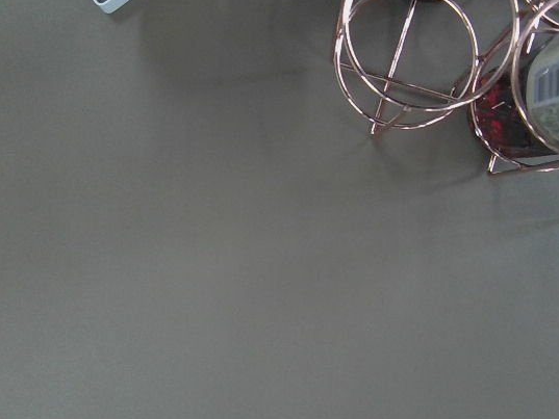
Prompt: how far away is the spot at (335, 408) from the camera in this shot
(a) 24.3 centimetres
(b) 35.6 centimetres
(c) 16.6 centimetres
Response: (b)

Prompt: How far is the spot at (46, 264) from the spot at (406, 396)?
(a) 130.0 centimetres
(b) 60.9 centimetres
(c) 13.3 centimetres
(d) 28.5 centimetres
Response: (d)

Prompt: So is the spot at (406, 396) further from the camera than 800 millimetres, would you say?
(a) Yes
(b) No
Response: (b)

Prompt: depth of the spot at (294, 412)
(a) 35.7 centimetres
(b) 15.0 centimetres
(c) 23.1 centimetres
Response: (a)

